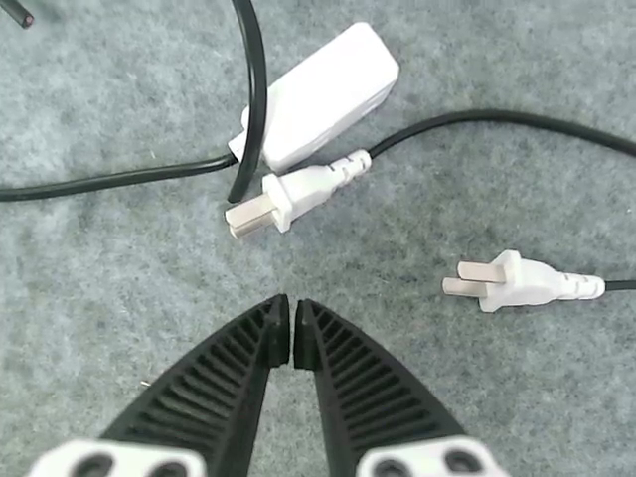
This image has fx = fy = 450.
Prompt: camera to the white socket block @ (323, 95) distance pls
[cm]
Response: 13

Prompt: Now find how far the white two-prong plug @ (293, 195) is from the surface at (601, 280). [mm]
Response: 109

